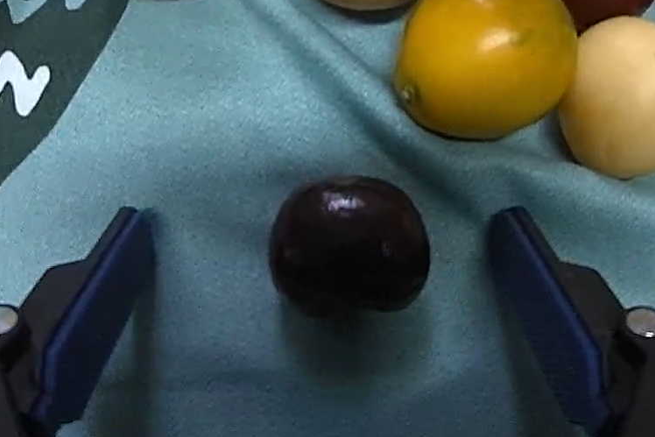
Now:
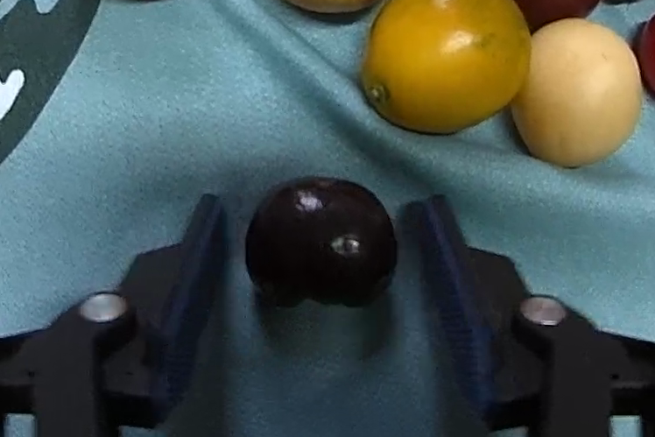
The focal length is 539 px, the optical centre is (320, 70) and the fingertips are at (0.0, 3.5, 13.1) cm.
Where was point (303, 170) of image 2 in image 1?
[331, 173]
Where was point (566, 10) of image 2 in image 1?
[616, 8]
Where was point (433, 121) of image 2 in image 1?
[470, 125]
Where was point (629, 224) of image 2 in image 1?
out of view
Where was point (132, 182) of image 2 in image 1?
[153, 182]
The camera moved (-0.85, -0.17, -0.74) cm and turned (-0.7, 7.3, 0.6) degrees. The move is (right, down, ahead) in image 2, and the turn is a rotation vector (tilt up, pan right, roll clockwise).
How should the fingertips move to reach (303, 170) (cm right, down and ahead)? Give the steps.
Match in image 1: (331, 173)
Lens distortion: small
Without the rotation = (331, 173) rotated by (0.7, -7.3, -0.6) degrees = (263, 167)
Shift in x = 263 - 303 = -40 px
Pixels from centre = 263 - 320 = -57 px
Depth = (focal length * move right - pixels from centre * move ahead) / shift = (539 * (-0.85) - (-57) * (-0.74)) / (-40) = (-458.15 - 42.18) / (-40) = -500.33 / (-40) = 12.5 cm
Right of the camera = (x - centre x) * depth / focal length = (303 - 320) * 12.5 / 539 = -0.4 cm
Down from the camera = (y - centre y) * depth / focal length = (170 - 70) * 12.5 / 539 = 2.3 cm
Offset = (right, down, depth) - fingertips = (-0.4, 2.3, 12.5) - (0.0, 3.5, 13.1) = (-0.4, -1.2, -0.6) cm
Between the fingers? maybe
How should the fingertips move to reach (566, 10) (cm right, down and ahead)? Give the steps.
Match in image 1: (616, 8)
Lens distortion: too large to triangulate
Depth by eye ≈ 13.6 cm
Right of the camera ≈ 6.7 cm
Down from the camera ≈ -1.6 cm
Offset = (right, down, depth) - fingertips = (6.7, -1.6, 13.6) - (0.0, 3.5, 13.1) = (6.7, -5.1, 0.5) cm
Between the fingers? no
